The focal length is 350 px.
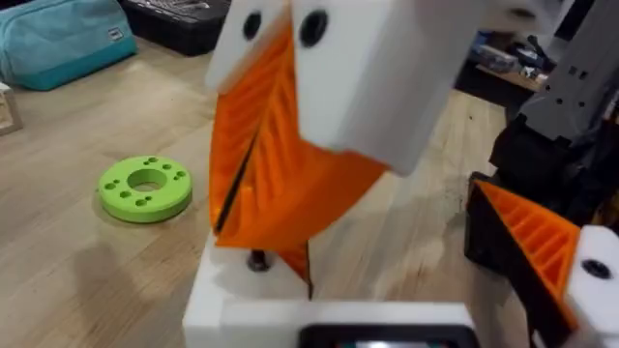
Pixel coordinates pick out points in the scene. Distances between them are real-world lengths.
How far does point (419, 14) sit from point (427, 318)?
7.9 centimetres

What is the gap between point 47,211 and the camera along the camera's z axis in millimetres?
333

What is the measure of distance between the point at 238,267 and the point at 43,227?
0.297 m

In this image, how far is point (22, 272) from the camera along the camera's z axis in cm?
28.3

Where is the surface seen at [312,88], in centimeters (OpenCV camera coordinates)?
(0.2, -2.6, 10.2)

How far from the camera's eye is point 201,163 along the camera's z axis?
43.8 cm

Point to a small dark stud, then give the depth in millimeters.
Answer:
(256,259), 114 millimeters

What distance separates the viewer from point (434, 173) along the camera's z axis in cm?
54.5

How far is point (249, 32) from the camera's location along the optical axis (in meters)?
0.146

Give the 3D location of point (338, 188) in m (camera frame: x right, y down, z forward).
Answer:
(0.010, 0.003, 0.108)

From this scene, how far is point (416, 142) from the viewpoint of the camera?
0.108 meters

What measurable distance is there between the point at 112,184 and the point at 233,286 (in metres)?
0.296

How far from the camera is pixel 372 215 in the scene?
0.436 metres

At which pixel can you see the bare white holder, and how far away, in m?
(290, 314), 0.095 m

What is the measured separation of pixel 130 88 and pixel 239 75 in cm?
46.8

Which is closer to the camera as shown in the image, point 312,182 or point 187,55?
point 312,182

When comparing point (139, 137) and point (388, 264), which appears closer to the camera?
point (388, 264)

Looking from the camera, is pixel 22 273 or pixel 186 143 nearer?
pixel 22 273

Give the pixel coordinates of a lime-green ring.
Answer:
(145, 188)

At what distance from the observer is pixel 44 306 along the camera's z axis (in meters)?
0.265
